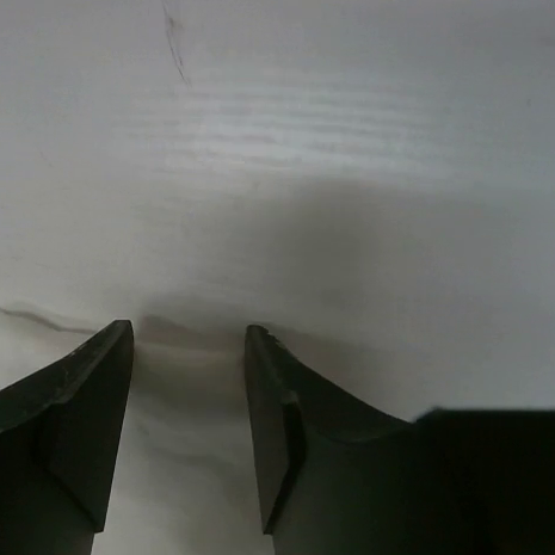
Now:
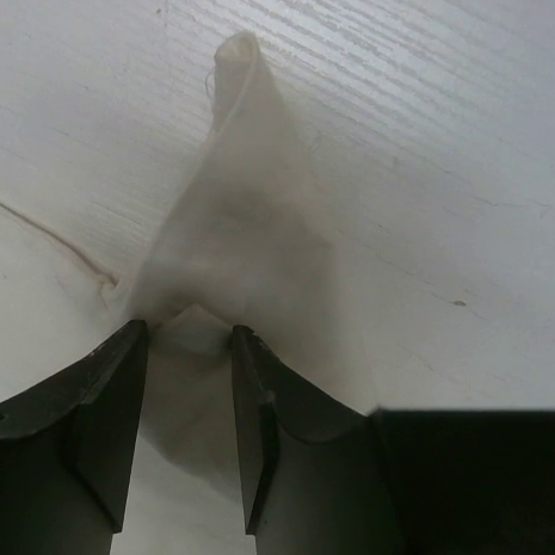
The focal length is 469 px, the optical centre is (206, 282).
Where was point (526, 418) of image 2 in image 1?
on the gripper
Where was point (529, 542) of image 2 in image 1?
on the gripper
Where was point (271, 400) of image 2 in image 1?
on the gripper
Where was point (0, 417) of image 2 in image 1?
on the gripper
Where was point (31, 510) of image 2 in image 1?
on the gripper
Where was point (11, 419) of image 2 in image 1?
on the gripper
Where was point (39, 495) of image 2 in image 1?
on the gripper
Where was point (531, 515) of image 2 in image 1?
on the gripper
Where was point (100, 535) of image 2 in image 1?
on the gripper
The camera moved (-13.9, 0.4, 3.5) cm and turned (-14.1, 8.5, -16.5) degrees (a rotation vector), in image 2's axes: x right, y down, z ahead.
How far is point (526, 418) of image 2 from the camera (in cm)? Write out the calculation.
Match in image 1: it moves with the camera, so can't triangulate
Depth: about 3.5 cm
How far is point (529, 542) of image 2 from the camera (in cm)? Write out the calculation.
Match in image 1: it moves with the camera, so can't triangulate
Depth: about 2.9 cm
